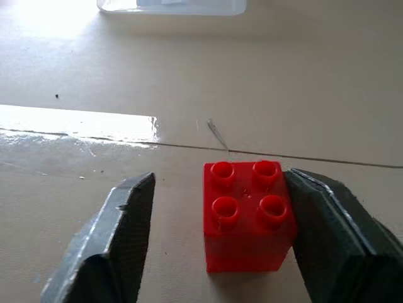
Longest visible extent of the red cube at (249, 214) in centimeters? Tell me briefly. 4.7 cm.
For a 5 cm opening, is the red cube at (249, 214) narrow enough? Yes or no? yes
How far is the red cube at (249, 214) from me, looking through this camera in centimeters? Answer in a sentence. The depth is 8.5 cm.
